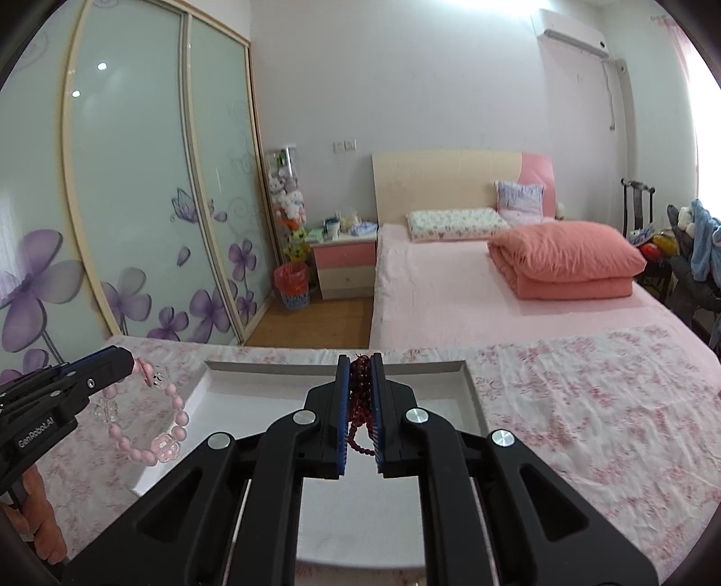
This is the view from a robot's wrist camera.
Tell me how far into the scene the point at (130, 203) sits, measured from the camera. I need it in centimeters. 83.7 centimeters
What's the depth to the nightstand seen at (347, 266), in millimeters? 1967 millimeters
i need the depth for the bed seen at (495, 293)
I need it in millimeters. 1063 millimeters
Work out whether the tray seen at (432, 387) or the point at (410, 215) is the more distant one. The point at (410, 215)
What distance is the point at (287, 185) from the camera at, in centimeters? 190.5 centimeters
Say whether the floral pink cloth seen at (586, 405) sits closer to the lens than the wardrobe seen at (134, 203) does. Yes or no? Yes
